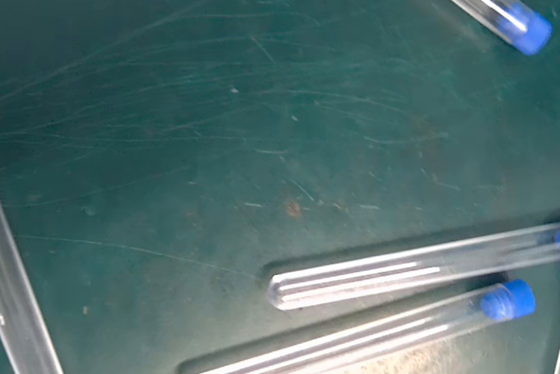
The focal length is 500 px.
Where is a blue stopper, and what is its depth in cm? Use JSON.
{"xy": [510, 302], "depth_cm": 22.5}
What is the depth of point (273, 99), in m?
0.207
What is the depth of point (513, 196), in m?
0.234
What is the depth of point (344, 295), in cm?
21.8
